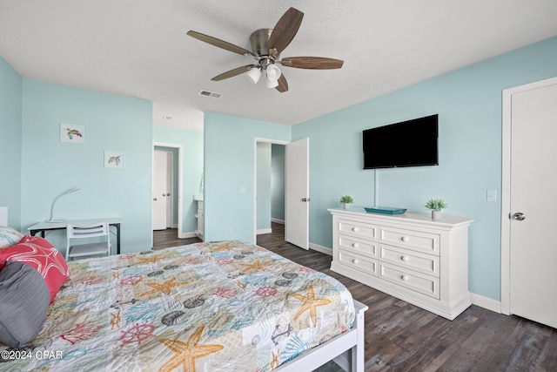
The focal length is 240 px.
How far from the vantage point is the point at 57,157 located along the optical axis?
3033mm

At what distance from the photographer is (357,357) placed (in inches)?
55.7

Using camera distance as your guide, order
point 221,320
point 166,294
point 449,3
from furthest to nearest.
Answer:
point 449,3
point 166,294
point 221,320

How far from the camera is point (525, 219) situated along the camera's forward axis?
2178 millimetres

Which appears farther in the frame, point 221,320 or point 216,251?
point 216,251

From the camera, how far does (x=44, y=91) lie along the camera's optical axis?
2.95 metres

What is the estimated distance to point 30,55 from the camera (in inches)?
91.0

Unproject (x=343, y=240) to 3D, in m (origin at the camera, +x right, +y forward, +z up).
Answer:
(0.91, 3.30, -0.76)

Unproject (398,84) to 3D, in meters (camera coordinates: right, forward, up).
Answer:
(1.51, 2.97, 1.27)

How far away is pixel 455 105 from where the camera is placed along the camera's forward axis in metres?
2.61

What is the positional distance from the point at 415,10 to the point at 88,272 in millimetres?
2978

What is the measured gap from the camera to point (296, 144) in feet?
15.2

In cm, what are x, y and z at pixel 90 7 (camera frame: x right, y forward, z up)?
(-134, 167, 127)

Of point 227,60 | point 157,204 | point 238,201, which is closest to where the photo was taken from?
point 227,60

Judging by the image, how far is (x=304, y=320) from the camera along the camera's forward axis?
1240mm

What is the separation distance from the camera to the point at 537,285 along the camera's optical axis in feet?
6.94

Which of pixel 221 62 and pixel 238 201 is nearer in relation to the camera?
pixel 221 62

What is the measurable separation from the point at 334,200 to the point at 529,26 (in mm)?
2887

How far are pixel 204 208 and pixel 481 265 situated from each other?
376 centimetres

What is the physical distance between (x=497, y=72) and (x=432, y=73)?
557 millimetres

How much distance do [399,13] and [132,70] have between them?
2.64 metres

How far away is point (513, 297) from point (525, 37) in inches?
92.3

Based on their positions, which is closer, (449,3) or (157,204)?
(449,3)
